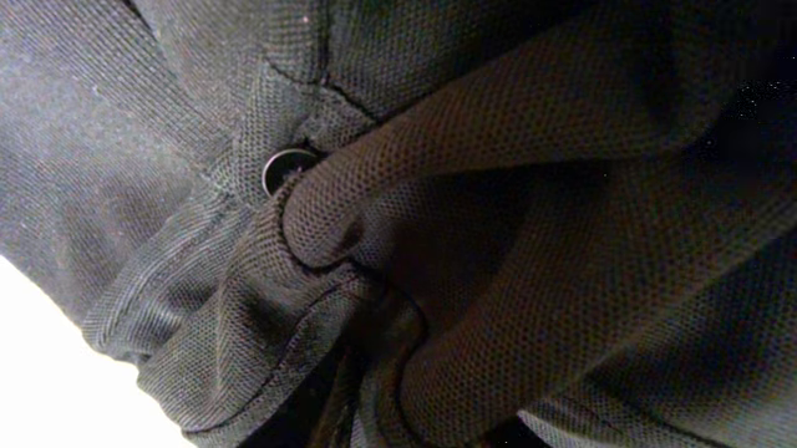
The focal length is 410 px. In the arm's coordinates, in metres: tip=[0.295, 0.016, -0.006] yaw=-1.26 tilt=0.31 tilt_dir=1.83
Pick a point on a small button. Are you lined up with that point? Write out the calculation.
Small button: pixel (289, 168)
Going straight down, the gripper lands at: (403, 351)
Gap right in the picture ~ -0.028 m
Gap up in the picture ~ 0.045 m
Picture right, in the arm's axes = (cos(yaw), sin(yaw)) = (cos(-1.26), sin(-1.26)) = (0.306, -0.952)
Picture up, in the arm's axes = (-sin(yaw), cos(yaw)) = (0.952, 0.306)
Move = gap right * picture right + gap up * picture up = -0.028 * (0.306, -0.952) + 0.045 * (0.952, 0.306) = (0.034, 0.040) m
New position = tip + move = (0.295, 0.016) + (0.034, 0.040) = (0.329, 0.056) m
Length of the move = sqrt(0.034**2 + 0.040**2) = 0.052 m
Lined up (within 0.02 m)? 0.052 >= 0.02, so no
